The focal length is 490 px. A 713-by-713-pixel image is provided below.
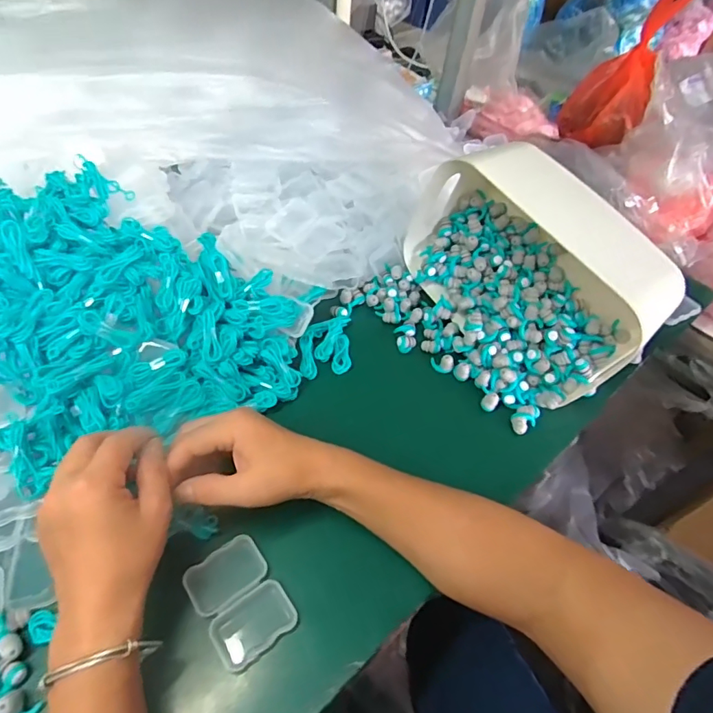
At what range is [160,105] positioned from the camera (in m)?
0.516

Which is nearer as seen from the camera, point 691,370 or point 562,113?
point 691,370

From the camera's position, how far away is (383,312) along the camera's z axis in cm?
55.4

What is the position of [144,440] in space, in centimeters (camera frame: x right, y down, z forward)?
(-14.9, 5.9, 33.9)

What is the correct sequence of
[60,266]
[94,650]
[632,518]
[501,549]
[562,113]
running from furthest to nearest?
[632,518] > [562,113] > [60,266] > [501,549] > [94,650]

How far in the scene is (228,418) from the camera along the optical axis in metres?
0.348

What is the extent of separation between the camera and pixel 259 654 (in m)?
0.339

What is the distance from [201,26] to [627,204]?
0.612 meters

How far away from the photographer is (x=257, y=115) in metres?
0.542

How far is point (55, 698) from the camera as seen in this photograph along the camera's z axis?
0.263 m

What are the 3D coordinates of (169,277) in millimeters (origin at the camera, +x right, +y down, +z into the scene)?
(-168, -71, 429)

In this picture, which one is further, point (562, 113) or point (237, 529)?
point (562, 113)

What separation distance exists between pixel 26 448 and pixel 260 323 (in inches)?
8.37

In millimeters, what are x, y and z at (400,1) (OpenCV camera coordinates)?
(117, -962, 1297)

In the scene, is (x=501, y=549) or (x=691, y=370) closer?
(x=501, y=549)

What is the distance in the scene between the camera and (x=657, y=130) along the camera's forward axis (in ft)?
2.111

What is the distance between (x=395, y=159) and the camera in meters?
0.583

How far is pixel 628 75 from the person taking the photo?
0.797m

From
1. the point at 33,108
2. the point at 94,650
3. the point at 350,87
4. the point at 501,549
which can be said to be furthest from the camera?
the point at 350,87

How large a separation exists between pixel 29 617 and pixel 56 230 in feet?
1.001

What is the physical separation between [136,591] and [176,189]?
461 mm

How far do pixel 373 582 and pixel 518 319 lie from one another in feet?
0.918

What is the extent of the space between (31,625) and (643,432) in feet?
3.207
